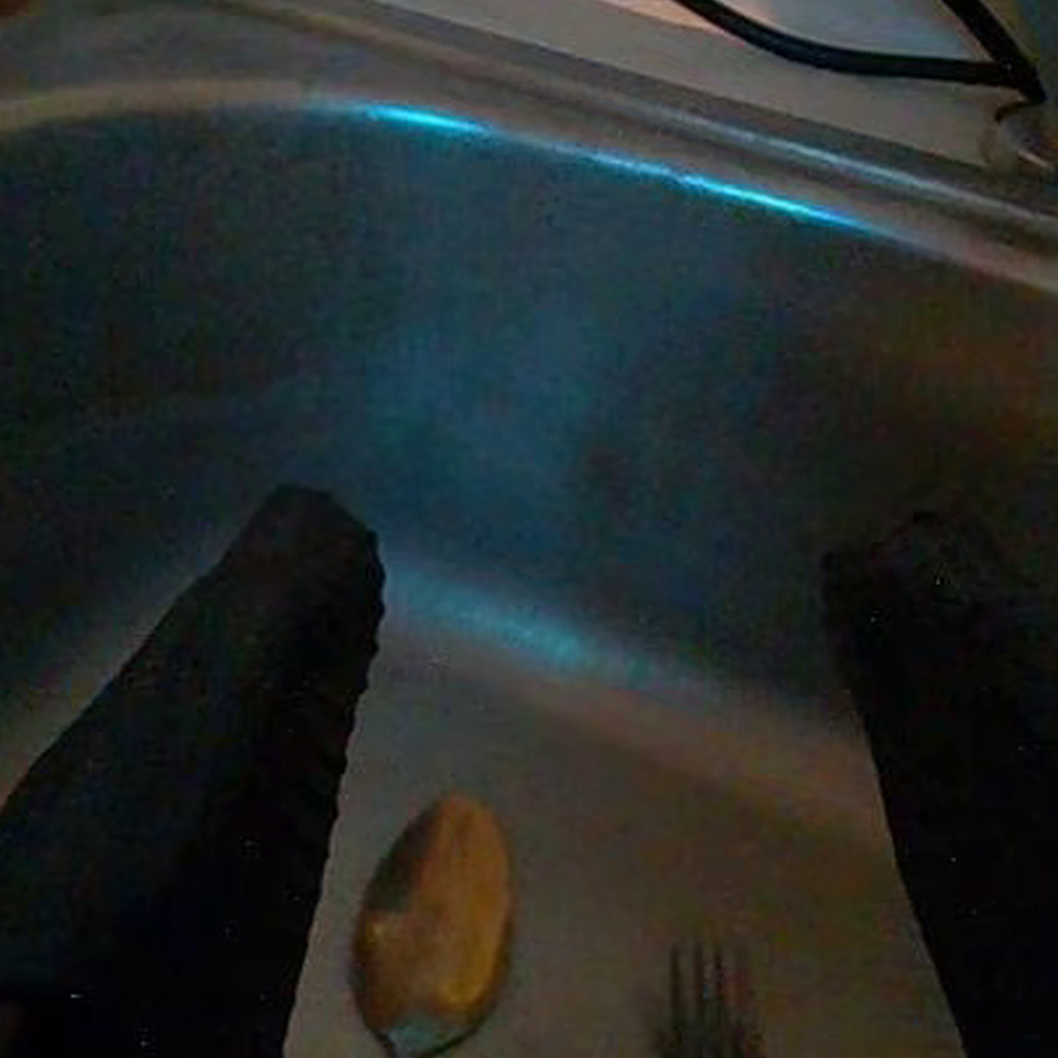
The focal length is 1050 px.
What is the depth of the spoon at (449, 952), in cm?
28.1
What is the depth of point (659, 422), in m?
0.288
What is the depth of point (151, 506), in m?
0.303
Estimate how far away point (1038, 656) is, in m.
0.074
